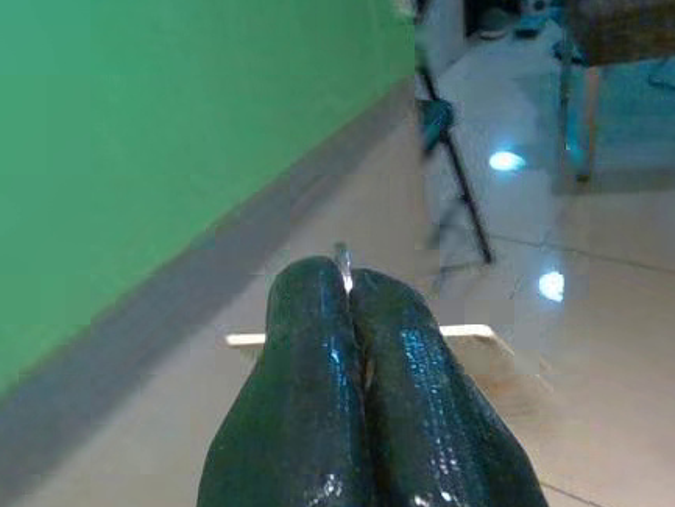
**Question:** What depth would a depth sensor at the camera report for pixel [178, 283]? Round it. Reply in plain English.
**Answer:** The camera is 45 centimeters from pixel [178, 283].

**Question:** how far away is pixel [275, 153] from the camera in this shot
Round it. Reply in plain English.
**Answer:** I'd say 51 centimeters.

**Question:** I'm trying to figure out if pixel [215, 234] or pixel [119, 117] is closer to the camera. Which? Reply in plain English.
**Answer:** Pixel [119, 117], I think.

